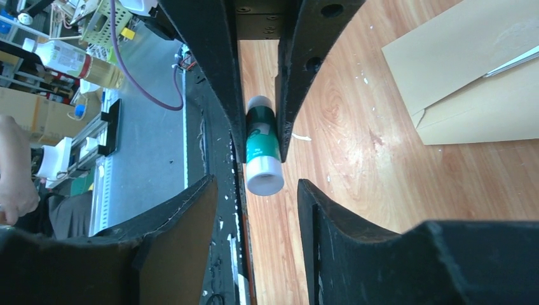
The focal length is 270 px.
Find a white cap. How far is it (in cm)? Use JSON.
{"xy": [30, 44], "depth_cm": 68.8}
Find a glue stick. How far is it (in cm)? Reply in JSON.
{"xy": [264, 166], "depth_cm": 13.7}
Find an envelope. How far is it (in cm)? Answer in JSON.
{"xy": [468, 108], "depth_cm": 25.1}
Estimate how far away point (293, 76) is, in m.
0.13
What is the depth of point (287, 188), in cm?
36.5
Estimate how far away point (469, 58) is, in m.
0.26
